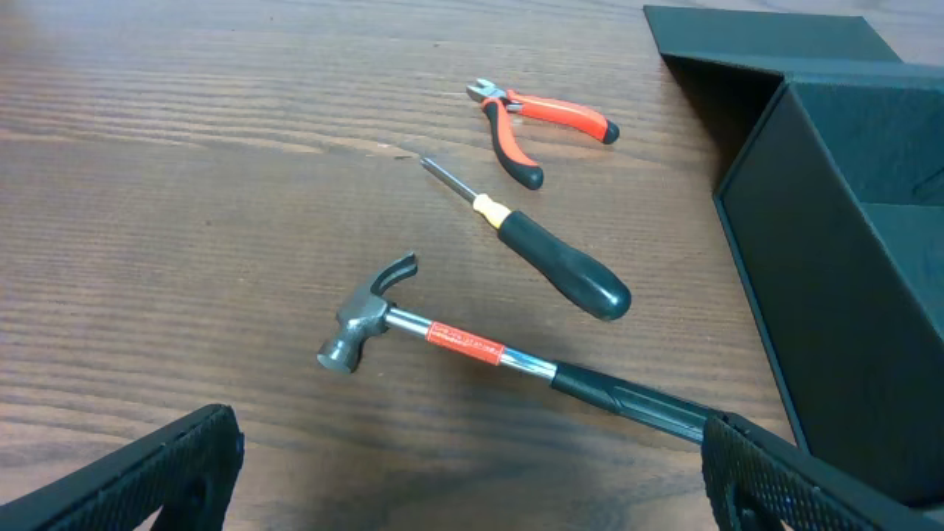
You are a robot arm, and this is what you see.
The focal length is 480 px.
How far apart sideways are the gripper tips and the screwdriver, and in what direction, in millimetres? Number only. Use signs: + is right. 50
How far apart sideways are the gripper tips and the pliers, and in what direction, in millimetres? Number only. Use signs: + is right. 19
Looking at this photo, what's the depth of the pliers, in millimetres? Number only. 322
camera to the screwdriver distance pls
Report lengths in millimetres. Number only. 231
